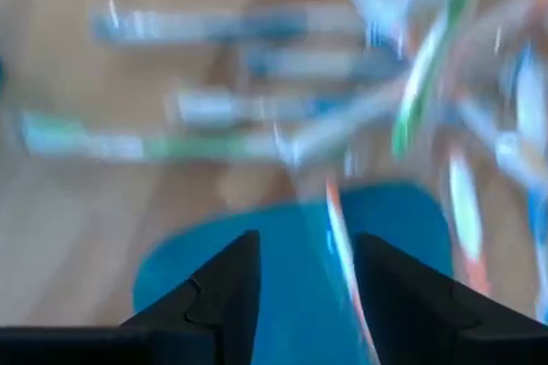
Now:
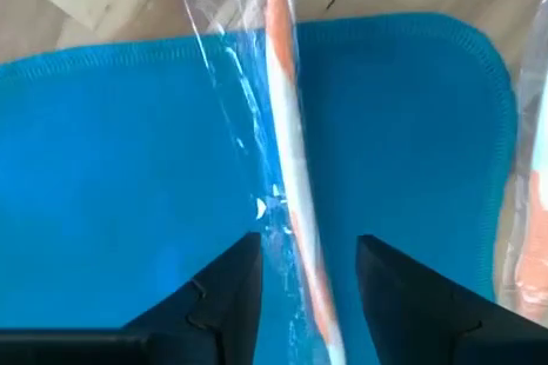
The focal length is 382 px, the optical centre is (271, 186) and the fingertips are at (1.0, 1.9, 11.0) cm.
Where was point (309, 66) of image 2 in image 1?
[348, 209]
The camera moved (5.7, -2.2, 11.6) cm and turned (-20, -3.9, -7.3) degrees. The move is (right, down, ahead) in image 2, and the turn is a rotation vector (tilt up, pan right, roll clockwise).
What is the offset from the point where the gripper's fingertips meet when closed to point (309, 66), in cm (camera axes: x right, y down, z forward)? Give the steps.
Same point in image 1: (348, 209)
Lens distortion: small
Corrected for the turn = (348, 209) rotated by (20, 3.9, 7.3) degrees = (384, 84)
Shift in x = 384 - 309 = 75 px
Pixels from centre = 384 - 271 = 113 px
Depth = (focal length * move right - pixels from centre * move ahead) / shift = (382 * 5.7 - 113 * 11.6) / 75 = (2177.4 - 1310.8) / 75 = 866.6 / 75 = 11.6 cm
Right of the camera = (x - centre x) * depth / focal length = (309 - 271) * 11.6 / 382 = 1.2 cm
Down from the camera = (y - centre y) * depth / focal length = (66 - 186) * 11.6 / 382 = -3.6 cm
Offset = (right, down, depth) - fingertips = (1.2, -3.6, 11.6) - (1.0, 1.9, 11.0) = (0.2, -5.5, 0.6) cm
Between the fingers? no
